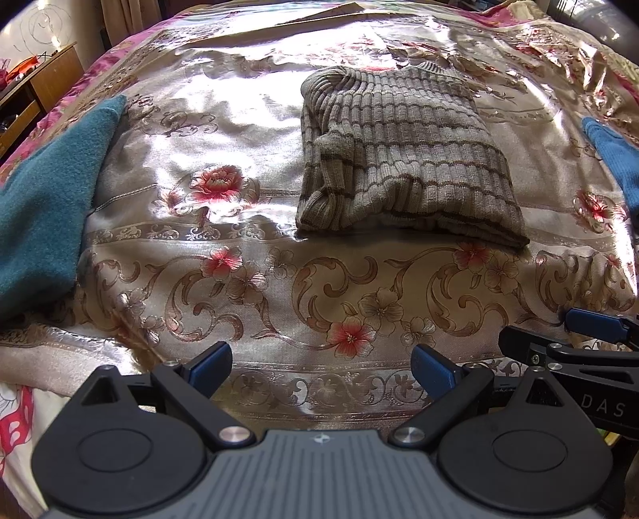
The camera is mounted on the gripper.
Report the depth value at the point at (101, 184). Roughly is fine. Maybe 267 millimeters.
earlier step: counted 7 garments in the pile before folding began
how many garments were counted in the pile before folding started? 7 garments
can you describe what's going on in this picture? a shiny bedspread with flowers and scrolls is spread out in bright light, with a folded knit garment lying on it and blue fabric at both sides. a black gripper with blue-tipped fingers reaches in from the bottom, and part of another black arm shows on the right. there's some wooden furniture in the upper left corner.
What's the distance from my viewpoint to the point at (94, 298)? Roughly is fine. Its depth is about 204 millimeters.
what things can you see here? a folded knit garment, blue fabric, a floral bedspread, black gripper parts with blue tips, and some wooden furniture.
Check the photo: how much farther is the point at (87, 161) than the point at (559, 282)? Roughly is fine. 63 millimeters behind.
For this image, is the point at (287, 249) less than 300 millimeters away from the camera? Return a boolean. True
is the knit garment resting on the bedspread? yes, it's lying on top
